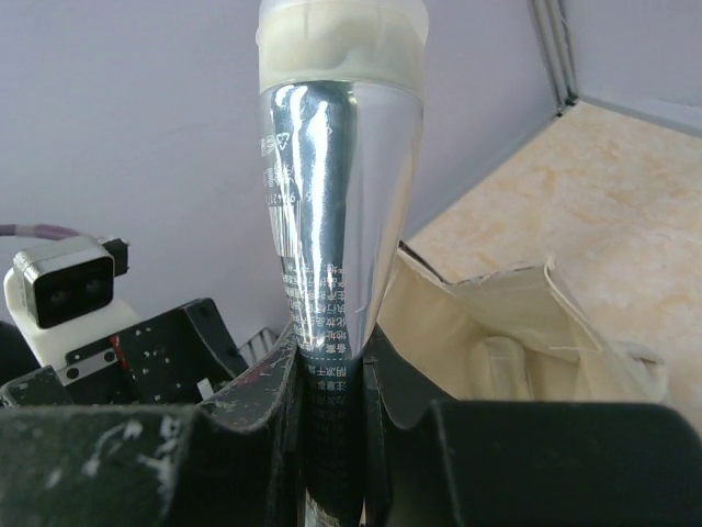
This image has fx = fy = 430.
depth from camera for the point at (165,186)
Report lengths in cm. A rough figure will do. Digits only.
63
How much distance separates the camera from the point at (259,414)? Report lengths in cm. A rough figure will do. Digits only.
7
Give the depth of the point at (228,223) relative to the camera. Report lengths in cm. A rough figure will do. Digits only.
71
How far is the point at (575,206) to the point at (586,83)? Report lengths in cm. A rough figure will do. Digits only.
29
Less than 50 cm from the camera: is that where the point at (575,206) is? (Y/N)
N
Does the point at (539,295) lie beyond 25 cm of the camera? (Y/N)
Y
